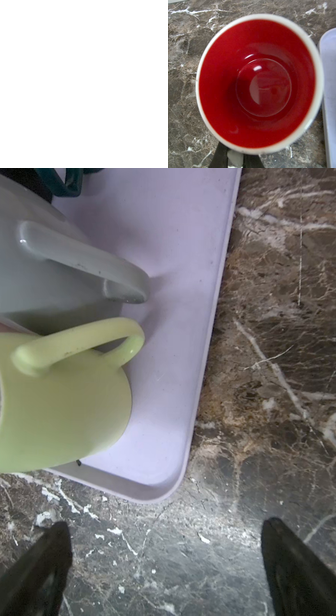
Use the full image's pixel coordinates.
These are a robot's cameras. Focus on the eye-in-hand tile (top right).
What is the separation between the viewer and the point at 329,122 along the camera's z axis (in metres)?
0.15

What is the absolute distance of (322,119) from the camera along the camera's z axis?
159 mm

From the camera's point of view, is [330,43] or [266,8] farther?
[266,8]

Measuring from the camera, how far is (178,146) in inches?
5.84

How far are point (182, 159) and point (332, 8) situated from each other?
382 mm

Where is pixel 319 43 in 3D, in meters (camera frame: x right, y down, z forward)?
(0.109, -0.063, 0.179)

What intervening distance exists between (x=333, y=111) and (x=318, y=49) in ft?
0.31

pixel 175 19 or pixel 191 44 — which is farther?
pixel 175 19

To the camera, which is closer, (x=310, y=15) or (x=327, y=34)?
(x=327, y=34)

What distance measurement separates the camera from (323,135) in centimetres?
15.3

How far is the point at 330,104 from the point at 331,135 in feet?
0.13

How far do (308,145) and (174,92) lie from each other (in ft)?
0.84

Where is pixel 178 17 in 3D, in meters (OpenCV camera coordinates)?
(-0.211, -0.179, 0.235)

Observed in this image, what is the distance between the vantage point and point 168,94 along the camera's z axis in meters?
0.17

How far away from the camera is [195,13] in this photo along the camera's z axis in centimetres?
23.5

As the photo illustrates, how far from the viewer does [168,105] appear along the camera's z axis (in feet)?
0.55

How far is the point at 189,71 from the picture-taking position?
18.8 centimetres

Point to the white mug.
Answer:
(259,82)
